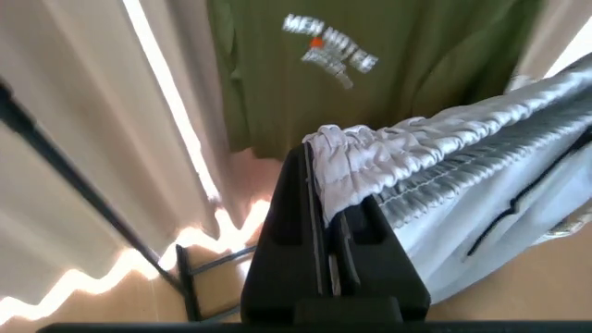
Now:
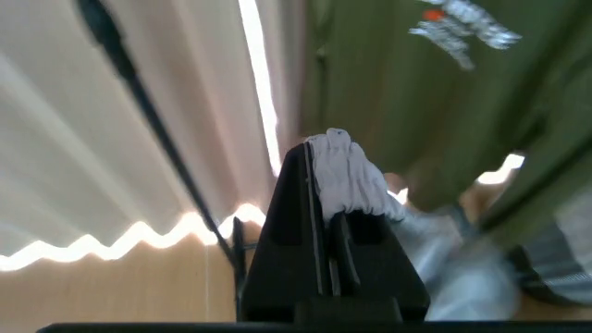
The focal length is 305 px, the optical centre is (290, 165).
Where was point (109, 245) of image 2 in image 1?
[37, 303]
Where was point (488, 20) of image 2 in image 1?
[353, 46]
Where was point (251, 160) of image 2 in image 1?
[181, 186]
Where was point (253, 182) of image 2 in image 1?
[190, 204]
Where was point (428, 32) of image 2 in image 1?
[313, 59]
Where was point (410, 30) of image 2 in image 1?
[299, 58]
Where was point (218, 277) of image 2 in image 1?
[168, 309]
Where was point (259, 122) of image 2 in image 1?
[182, 149]
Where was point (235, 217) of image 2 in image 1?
[177, 245]
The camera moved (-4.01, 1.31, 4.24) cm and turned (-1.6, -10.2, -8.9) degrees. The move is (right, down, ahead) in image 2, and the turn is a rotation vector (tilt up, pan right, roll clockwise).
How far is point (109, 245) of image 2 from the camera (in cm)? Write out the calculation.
Match in image 1: (37, 303)
Lens distortion: small
With the camera's turn undone = (37, 303) rotated by (1.6, 10.2, 8.9) degrees = (105, 246)
Parallax in x = 105 - 109 = -4 px, too small to triangulate
Estimated depth ≈ 102.7 cm
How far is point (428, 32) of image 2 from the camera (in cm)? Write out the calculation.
Match in image 1: (313, 59)
Lens distortion: small
With the camera's turn undone = (313, 59) rotated by (1.6, 10.2, 8.9) degrees = (387, 55)
Parallax in x = 387 - 428 = -41 px
Pixels from centre = 387 - 290 = 97 px
Depth = (focal length * move right - pixels from centre * move ahead) / parallax = (305 * (-4.01) - 97 * 4.24) / (-41) = (-1223.05 - 411.28) / (-41) = -1634.33 / (-41) = 39.9 cm
